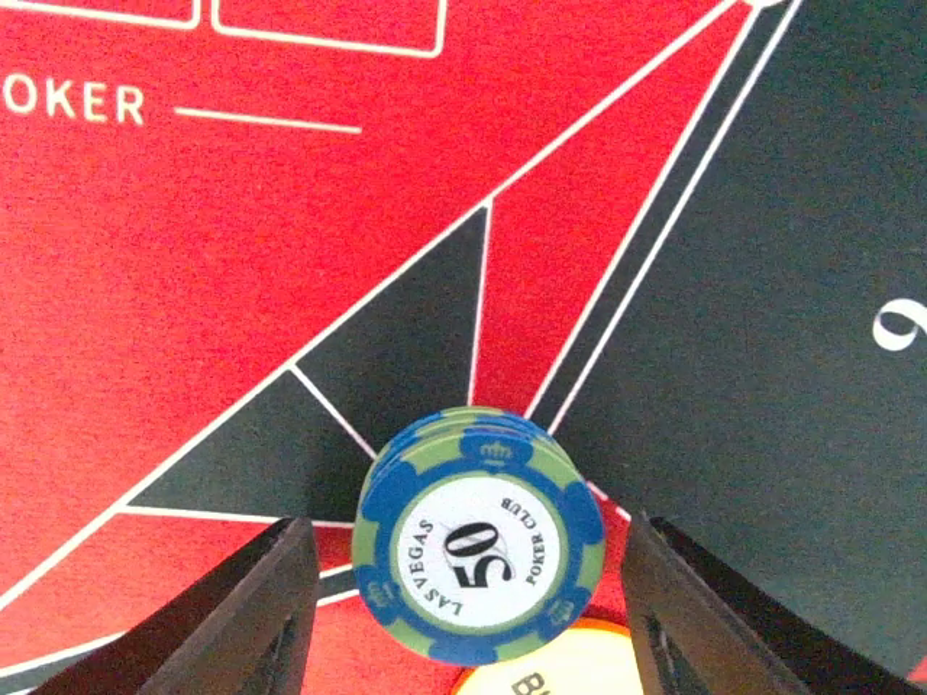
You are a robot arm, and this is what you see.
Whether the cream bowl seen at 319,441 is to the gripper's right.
I can't find the cream bowl in this picture.
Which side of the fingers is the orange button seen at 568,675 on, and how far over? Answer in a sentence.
The left/right gap between the gripper fingers and the orange button seen at 568,675 measures 2 cm right.
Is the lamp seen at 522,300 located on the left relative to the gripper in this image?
I don't see a lamp.
